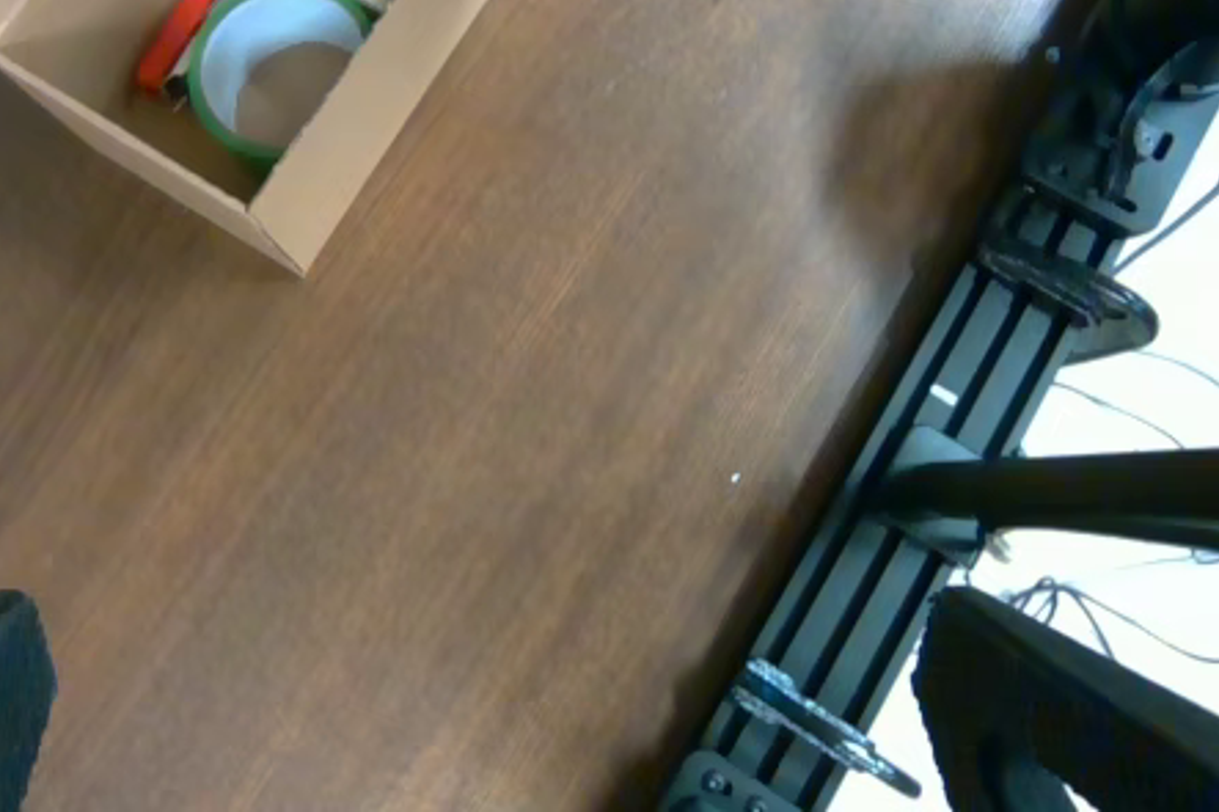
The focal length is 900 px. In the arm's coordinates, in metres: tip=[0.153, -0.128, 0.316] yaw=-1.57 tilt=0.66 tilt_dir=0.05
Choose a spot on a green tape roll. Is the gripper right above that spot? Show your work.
Green tape roll: pixel (282, 15)
Where the gripper would land: (512, 532)
Offset right in the picture ~ -0.112 m
Offset up in the picture ~ 0.241 m
Picture right, in the arm's axes = (cos(yaw), sin(yaw)) = (cos(-1.57), sin(-1.57)) = (0.001, -1.000)
Picture up, in the arm's axes = (-sin(yaw), cos(yaw)) = (1.000, 0.001)
Move = offset right * picture right + offset up * picture up = -0.112 * (0.001, -1.000) + 0.241 * (1.000, 0.001) = (0.241, 0.112) m
Target = tip + move = (0.153, -0.128) + (0.241, 0.112) = (0.394, -0.016) m
Length of the move = sqrt(0.241**2 + 0.112**2) = 0.266 m
Lined up (within 0.02 m)? 0.266 >= 0.02, so no
